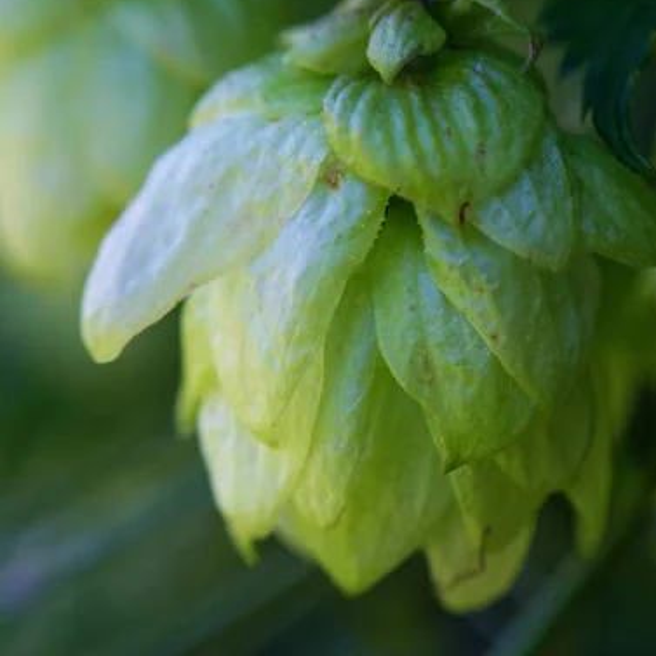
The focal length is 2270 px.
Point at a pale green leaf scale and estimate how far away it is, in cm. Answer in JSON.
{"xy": [289, 298], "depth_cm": 13.9}
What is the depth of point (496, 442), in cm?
13.9
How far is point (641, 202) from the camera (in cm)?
14.5
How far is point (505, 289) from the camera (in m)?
0.139
